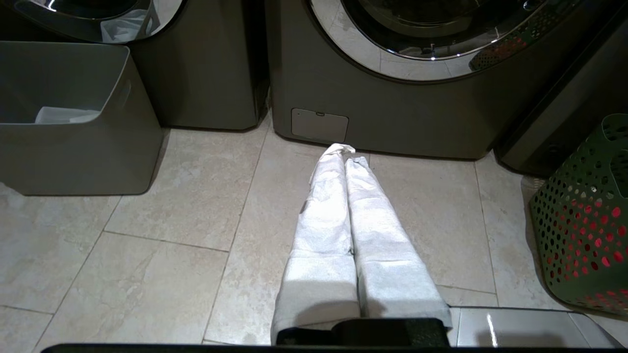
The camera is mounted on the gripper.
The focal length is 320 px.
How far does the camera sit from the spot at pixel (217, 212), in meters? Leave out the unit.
0.849
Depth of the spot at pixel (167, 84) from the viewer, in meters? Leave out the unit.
0.843
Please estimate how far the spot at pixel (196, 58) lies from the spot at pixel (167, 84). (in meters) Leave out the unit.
0.128
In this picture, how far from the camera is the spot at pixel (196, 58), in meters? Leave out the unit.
0.778
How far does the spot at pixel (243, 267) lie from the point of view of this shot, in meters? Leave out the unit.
0.769
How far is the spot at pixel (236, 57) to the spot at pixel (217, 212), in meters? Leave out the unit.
0.396
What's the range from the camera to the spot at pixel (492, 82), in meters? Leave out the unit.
0.745
